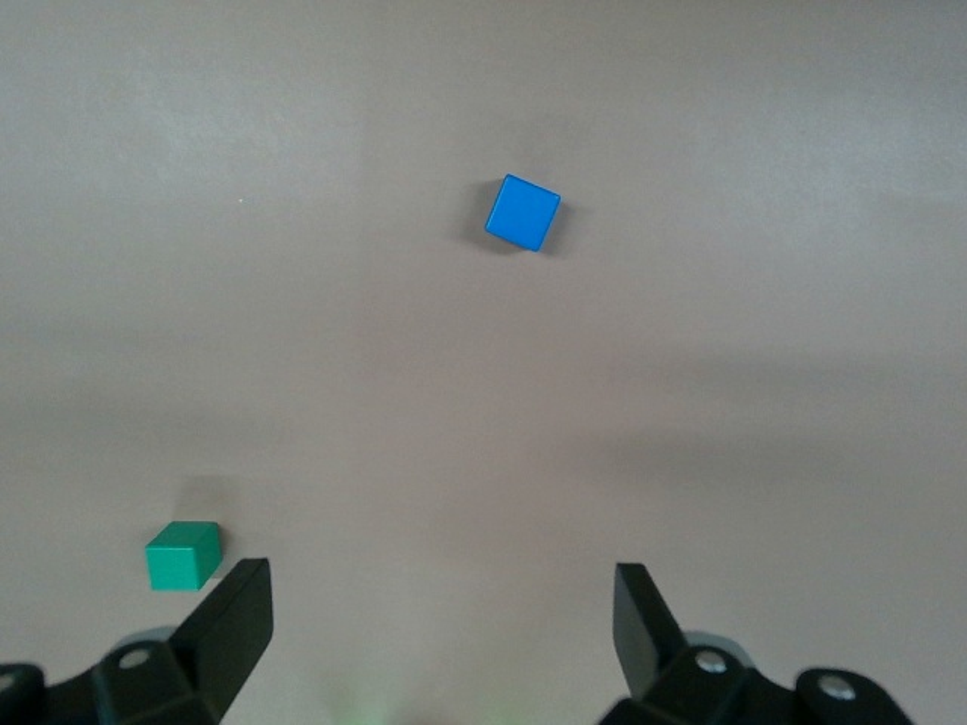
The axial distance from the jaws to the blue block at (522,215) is 341 millimeters.
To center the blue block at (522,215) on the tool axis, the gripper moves 43 millimeters to the right and 146 millimeters up.
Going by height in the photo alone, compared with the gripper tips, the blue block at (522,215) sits higher.
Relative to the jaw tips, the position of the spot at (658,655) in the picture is lower.
